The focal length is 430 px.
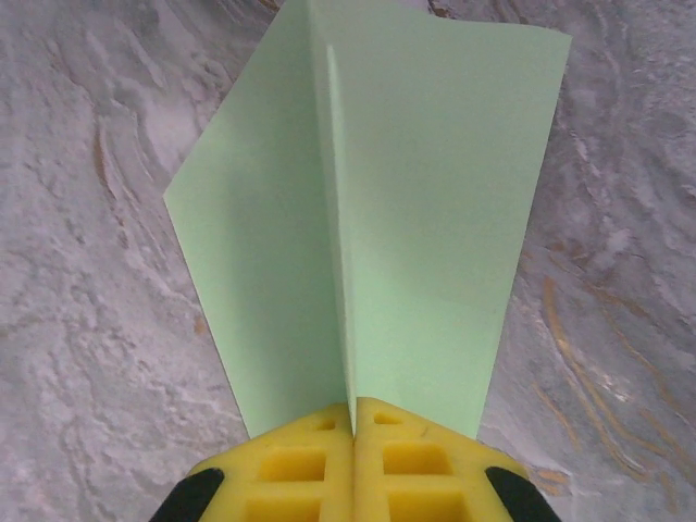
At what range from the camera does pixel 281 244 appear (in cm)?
11.4

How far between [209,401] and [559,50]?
0.521 feet

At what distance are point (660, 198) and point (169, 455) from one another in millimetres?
155

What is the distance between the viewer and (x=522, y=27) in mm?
149

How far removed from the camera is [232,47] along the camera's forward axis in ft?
0.45

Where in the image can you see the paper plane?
(381,218)

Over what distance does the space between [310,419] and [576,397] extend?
7.0 centimetres

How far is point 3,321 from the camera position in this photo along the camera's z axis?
10.2cm

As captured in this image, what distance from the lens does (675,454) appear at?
10.4cm

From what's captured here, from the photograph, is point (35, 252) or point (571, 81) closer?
point (35, 252)

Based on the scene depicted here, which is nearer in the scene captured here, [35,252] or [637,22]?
[35,252]

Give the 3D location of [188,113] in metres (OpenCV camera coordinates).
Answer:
(-0.048, -0.044, 0.127)

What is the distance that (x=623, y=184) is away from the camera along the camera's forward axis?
13.1 centimetres

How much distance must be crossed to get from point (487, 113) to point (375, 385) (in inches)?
3.55

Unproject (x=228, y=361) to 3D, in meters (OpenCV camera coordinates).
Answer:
(-0.029, 0.024, 0.103)

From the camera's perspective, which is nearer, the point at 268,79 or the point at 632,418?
the point at 632,418

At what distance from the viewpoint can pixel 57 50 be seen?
0.429ft

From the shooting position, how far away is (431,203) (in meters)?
0.12
